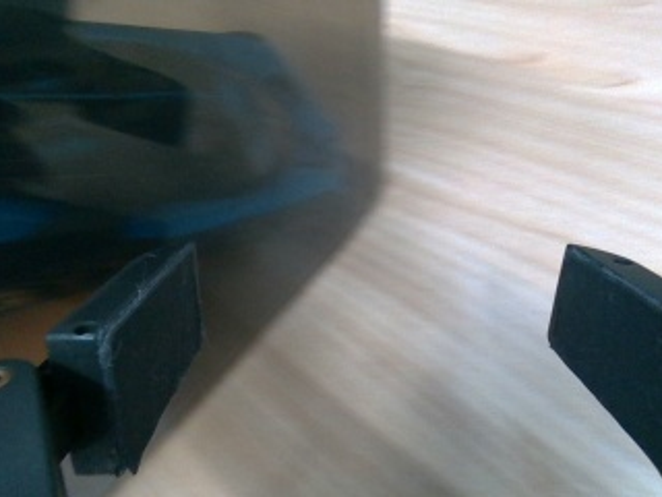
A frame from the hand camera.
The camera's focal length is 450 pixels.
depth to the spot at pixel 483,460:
0.121 m
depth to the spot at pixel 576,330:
0.088 m
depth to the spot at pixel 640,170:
0.167 m
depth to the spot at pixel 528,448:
0.120 m
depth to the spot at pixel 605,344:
0.081 m
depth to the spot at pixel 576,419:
0.122 m
